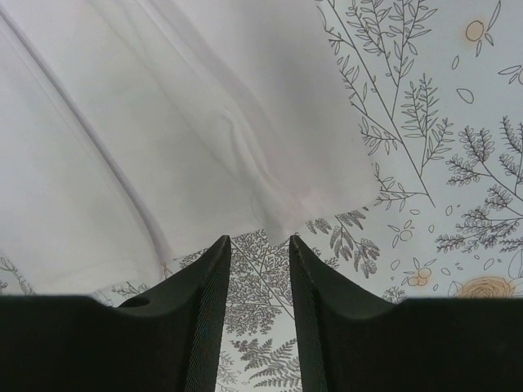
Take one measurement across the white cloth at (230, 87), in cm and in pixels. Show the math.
True size ≈ 13.2 cm
Edge pixels: (94, 138), (327, 51)
Size in pixels = √((327 - 94)² + (138 - 51)²) = 249 px
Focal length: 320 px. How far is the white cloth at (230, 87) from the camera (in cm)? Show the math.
Distance from the camera = focal length × true size / size in pixels = 320 × 13.2 / 249 = 17.0 cm
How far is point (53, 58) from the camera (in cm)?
15.7
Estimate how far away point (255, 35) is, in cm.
15.0
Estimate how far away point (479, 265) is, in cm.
21.5
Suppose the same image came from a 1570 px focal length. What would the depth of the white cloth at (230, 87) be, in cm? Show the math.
Distance from the camera = focal length × true size / size in pixels = 1570 × 13.2 / 249 = 83.2 cm
